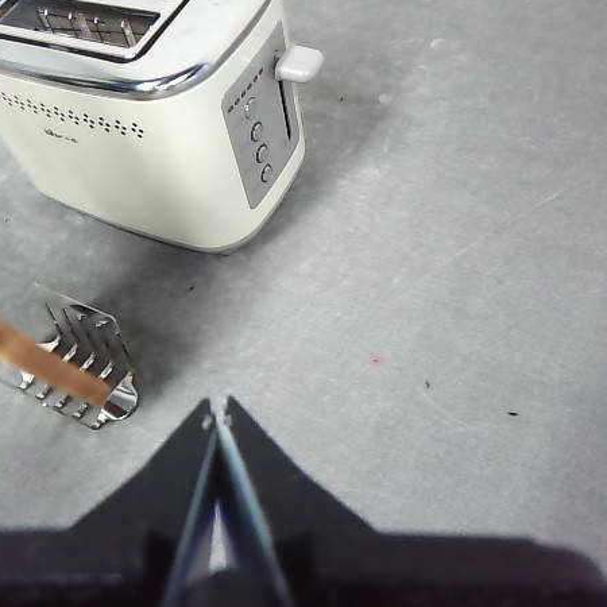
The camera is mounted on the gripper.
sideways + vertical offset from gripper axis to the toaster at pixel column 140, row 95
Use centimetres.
4.7 centimetres to the left, then 5.2 centimetres up
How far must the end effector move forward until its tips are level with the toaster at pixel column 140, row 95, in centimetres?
Approx. 27.7 centimetres
